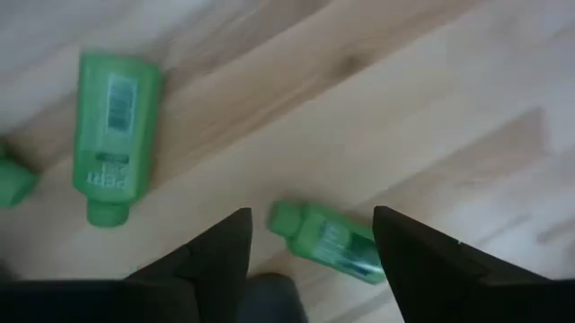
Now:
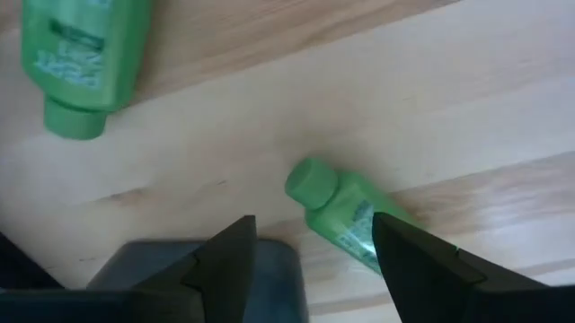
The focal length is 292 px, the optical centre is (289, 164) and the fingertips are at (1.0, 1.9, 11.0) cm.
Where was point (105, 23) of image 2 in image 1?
[129, 145]
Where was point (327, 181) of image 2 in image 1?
[294, 213]
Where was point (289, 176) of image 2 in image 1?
[267, 216]
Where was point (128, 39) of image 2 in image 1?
[143, 151]
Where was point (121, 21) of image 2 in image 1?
[137, 141]
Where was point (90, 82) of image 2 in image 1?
[121, 184]
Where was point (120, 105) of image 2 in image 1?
[139, 195]
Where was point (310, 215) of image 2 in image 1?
[290, 243]
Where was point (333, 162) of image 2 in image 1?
[297, 200]
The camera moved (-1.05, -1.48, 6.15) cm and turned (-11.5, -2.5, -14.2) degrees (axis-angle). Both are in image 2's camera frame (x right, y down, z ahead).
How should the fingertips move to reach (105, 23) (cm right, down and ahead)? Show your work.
In image 1: (129, 145)
Lens distortion: small
With the camera's turn undone = (129, 145) rotated by (11.5, 2.5, 14.2) degrees = (155, 47)
Shift in x = 155 - 105 = 50 px
Pixels from centre = 155 - 289 = -134 px
Depth = (focal length · move right - pixels from centre · move ahead) / shift = (292 · (-1.05) - (-134) · 6.15) / 50 = (-306.6 - (-824.1)) / 50 = 517.5 / 50 = 10.3 cm
Right of the camera = (x - centre x) · depth / focal length = (105 - 289) · 10.3 / 292 = -6.5 cm
Down from the camera = (y - centre y) · depth / focal length = (23 - 164) · 10.3 / 292 = -5.0 cm
From the fingertips = (right, down, depth) - fingertips = (-6.5, -5.0, 10.3) - (1.0, 1.9, 11.0) = (-7.5, -6.9, -0.7) cm
Between the fingers? no
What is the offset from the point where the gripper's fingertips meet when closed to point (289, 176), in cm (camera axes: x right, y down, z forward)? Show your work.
In image 1: (267, 216)
Lens distortion: small
With the camera's turn undone = (267, 216) rotated by (11.5, 2.5, 14.2) degrees = (275, 152)
Shift in y = 152 - 176 = -24 px
Pixels from centre = 152 - 164 = -12 px
Depth = (focal length · move down - pixels from centre · move ahead) / shift = (292 · (-1.48) - (-12) · 6.15) / (-24) = (-432.16 - (-73.8)) / (-24) = -358.36 / (-24) = 14.9 cm
Right of the camera = (x - centre x) · depth / focal length = (289 - 289) · 14.9 / 292 = 0.0 cm
Down from the camera = (y - centre y) · depth / focal length = (176 - 164) · 14.9 / 292 = 0.6 cm
From the fingertips = (right, down, depth) - fingertips = (0.0, 0.6, 14.9) - (1.0, 1.9, 11.0) = (-1.0, -1.3, 3.9) cm
Between the fingers? no
